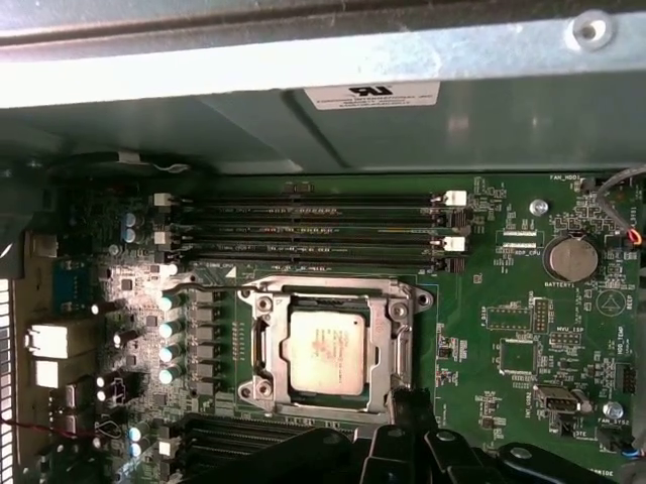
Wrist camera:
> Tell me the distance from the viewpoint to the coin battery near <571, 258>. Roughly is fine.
Approximately 18 centimetres.
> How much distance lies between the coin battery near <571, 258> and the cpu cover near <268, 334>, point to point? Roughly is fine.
Approximately 15 centimetres.
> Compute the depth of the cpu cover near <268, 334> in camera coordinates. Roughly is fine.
Approximately 21 centimetres.
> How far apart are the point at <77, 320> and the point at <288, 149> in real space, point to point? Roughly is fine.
Approximately 16 centimetres.
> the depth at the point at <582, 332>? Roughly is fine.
Approximately 18 centimetres.
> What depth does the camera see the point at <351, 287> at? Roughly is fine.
Approximately 20 centimetres.
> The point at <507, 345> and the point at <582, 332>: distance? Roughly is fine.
Approximately 3 centimetres.
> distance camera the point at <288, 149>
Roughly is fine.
Approximately 15 centimetres.
